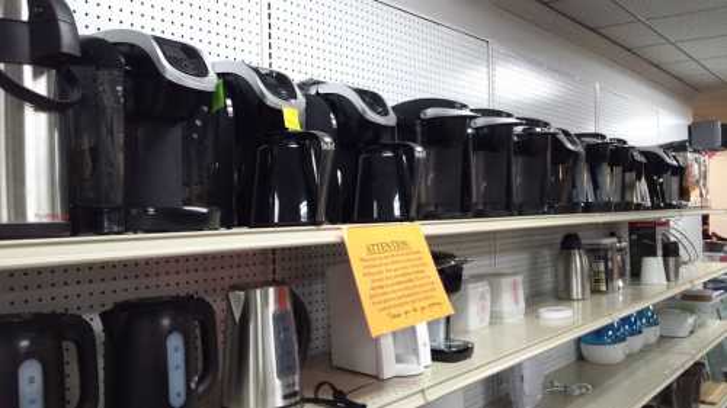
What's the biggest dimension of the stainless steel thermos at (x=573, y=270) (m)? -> I make the stainless steel thermos at (x=573, y=270) about 0.22m.
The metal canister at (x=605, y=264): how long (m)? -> It measures roughly 0.19m.
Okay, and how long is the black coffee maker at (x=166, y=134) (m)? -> Looks like 0.36m.
